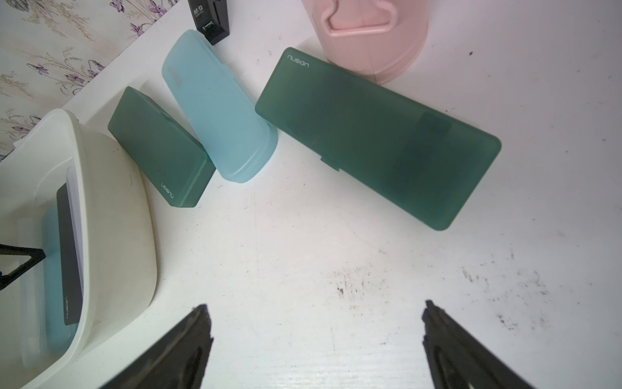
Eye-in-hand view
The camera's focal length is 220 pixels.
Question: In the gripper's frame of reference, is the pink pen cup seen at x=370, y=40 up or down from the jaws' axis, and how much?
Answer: 10.9 centimetres up.

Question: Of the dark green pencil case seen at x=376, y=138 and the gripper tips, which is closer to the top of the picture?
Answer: The dark green pencil case seen at x=376, y=138.

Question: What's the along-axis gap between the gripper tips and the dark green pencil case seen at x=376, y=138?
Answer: ~10.7 centimetres.

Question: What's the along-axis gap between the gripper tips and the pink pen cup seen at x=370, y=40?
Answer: ~12.1 centimetres.

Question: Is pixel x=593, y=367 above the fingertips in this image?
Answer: No.

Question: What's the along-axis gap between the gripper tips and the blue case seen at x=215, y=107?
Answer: ~19.9 centimetres.

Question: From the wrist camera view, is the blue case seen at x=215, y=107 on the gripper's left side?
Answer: Yes.

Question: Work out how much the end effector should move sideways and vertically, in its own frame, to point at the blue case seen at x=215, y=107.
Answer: 11.1 centimetres to the left / 5.9 centimetres up.

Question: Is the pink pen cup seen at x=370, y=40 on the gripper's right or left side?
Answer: Right.

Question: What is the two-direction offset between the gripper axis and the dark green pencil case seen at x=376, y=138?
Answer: 4.9 centimetres to the right / 4.8 centimetres up.

